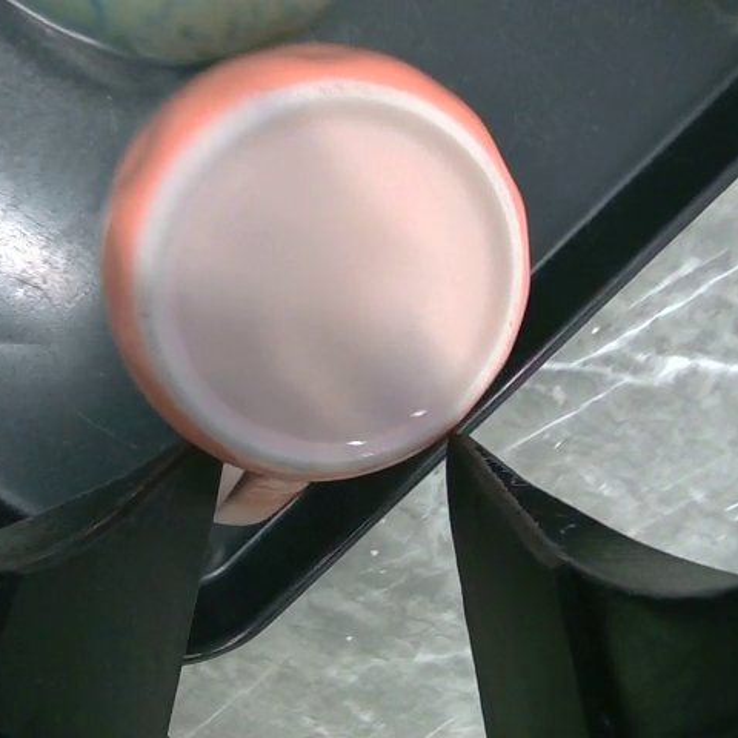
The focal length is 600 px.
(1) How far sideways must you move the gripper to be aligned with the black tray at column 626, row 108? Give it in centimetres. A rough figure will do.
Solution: Right: 10 centimetres
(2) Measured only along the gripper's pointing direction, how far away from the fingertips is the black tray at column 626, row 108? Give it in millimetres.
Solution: Roughly 122 millimetres
